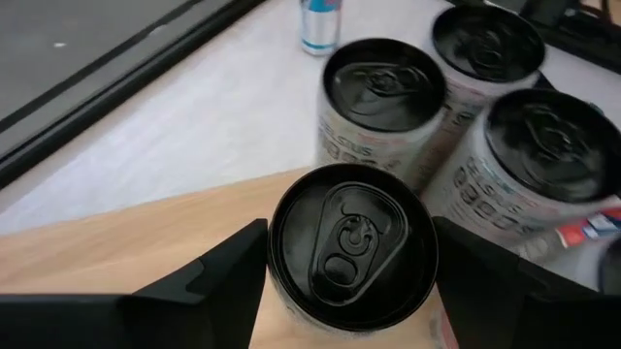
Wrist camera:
### Checking: how far is the black-topped cylindrical can located at <351, 241> from my camera right now, in cm? Answer in a sentence.
The estimated depth of the black-topped cylindrical can located at <351, 241> from the camera is 9.8 centimeters.

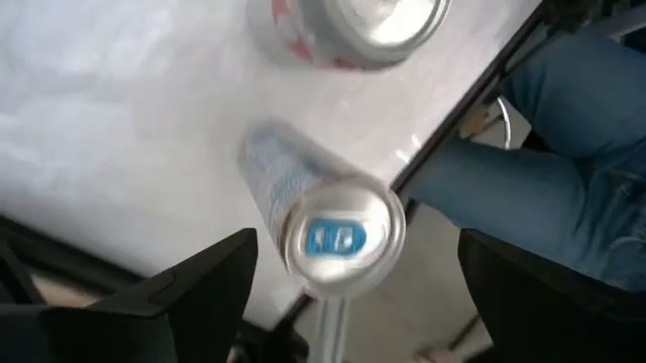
### Checking: how far is point <64, 168> from my camera right now, in cm? Answer in a sentence.
The estimated depth of point <64, 168> from the camera is 19.7 centimeters.

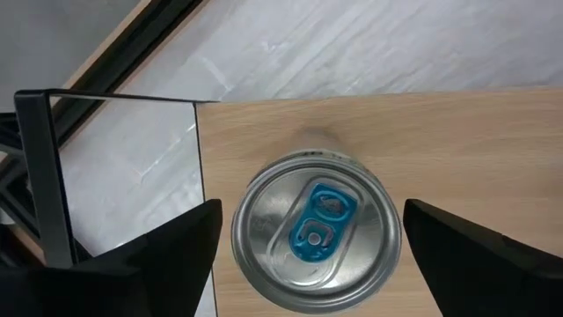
### Checking: how far is the blue-tabbed can located at <314, 230> from my camera right now, in cm? Answer in a sentence.
The estimated depth of the blue-tabbed can located at <314, 230> from the camera is 8.7 centimeters.

